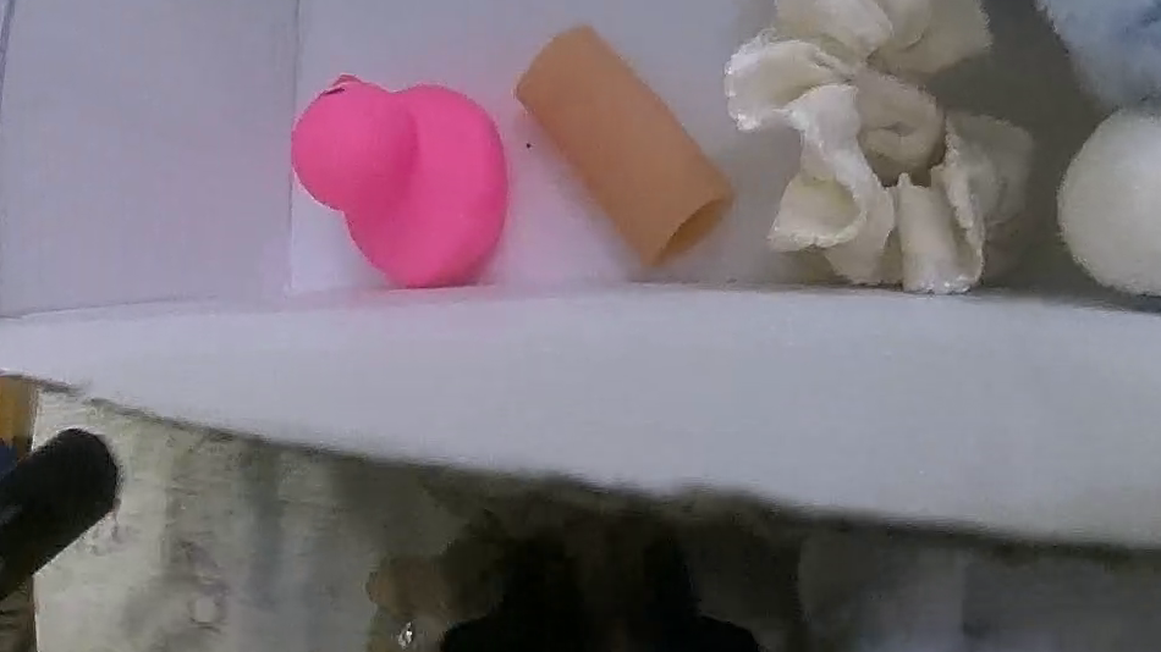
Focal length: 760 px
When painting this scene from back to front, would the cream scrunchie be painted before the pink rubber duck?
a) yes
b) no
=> b
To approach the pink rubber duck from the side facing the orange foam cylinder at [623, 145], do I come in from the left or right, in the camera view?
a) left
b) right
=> b
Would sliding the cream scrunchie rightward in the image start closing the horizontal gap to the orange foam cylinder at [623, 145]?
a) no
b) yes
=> a
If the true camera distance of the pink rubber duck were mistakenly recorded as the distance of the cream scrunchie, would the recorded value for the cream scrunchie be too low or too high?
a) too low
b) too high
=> b
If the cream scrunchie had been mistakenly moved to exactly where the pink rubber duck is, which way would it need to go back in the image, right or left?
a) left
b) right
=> b
